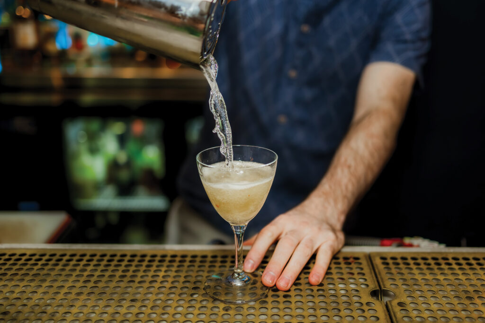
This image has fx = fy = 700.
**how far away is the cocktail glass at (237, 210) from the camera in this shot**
69.6 centimeters

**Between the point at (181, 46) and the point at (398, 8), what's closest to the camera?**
the point at (181, 46)

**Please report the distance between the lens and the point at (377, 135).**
95.5 centimeters

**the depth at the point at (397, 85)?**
100.6 centimeters

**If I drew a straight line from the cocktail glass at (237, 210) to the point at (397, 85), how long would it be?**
41.6 centimeters

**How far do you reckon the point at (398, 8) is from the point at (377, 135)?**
19.3 centimeters

